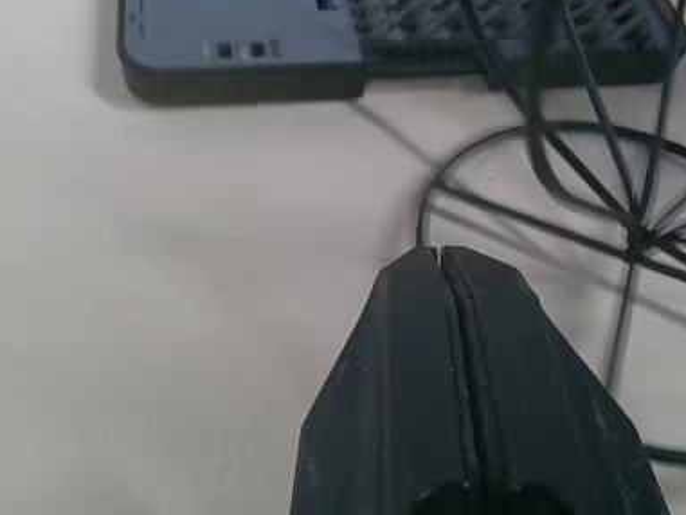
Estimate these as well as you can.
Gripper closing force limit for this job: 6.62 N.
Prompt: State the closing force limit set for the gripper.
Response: The gripper's closing force limit is 6.62 N.

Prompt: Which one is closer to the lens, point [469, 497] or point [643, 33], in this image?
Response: point [469, 497]

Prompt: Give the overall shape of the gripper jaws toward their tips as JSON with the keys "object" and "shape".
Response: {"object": "gripper jaws", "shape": "tapered"}

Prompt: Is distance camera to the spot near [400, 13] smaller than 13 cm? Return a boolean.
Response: False

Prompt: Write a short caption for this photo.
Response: Dark gripper above a pale surface with looped black cable

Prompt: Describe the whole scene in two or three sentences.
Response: A pair of dark gripper jaws, pressed together, reaches up from the bottom of the view over a pale, smooth surface. A bundle of thin black cable loops lies on the right, and a blue-grey and black object with a patterned section is partly visible along the top.

